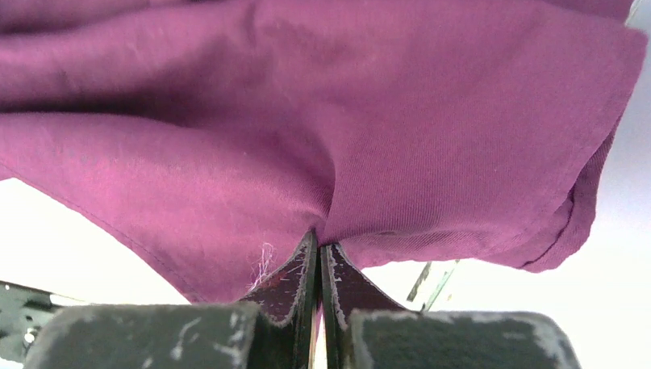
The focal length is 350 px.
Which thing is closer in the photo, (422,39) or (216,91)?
(422,39)

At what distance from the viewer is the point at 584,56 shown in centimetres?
18.2

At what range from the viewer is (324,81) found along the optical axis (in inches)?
8.45

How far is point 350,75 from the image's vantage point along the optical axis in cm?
21.0

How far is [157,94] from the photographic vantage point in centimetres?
22.1

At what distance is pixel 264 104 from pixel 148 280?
0.696 ft

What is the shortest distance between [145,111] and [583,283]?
1.247ft

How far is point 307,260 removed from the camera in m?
0.106

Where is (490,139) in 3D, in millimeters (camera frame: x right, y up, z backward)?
(88, 24, -185)

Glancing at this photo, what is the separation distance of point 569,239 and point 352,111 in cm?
16.0

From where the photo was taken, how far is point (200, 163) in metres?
0.198

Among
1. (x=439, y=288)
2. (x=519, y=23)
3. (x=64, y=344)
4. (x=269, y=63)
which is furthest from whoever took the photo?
(x=439, y=288)

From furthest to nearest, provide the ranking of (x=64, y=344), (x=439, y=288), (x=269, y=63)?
1. (x=439, y=288)
2. (x=269, y=63)
3. (x=64, y=344)

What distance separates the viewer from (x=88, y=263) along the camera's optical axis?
0.317 meters

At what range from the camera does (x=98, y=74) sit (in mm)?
212

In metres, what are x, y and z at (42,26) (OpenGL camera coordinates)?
(-0.177, 0.099, -0.219)

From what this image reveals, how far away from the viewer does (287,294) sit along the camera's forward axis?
0.264 feet

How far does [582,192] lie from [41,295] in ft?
1.529

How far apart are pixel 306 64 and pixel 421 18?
2.76 inches

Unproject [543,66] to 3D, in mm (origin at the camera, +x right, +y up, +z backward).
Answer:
(116, 63, -184)

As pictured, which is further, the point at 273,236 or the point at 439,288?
the point at 439,288

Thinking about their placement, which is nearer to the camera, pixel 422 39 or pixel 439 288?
pixel 422 39

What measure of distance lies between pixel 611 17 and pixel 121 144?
290 millimetres
